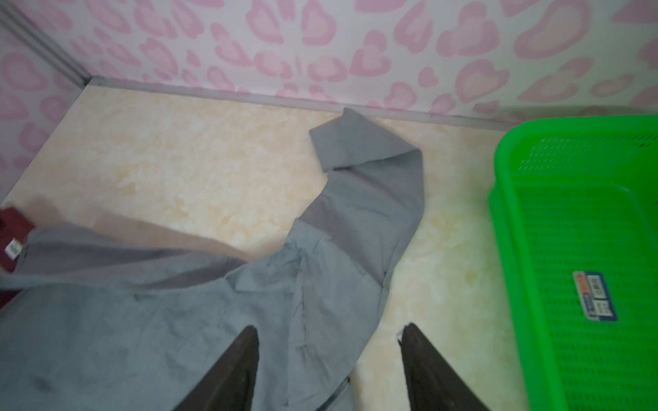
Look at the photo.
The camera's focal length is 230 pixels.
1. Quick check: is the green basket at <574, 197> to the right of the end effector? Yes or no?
Yes.
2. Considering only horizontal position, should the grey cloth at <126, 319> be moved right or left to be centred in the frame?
Right.
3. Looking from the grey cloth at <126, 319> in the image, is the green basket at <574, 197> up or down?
Up.
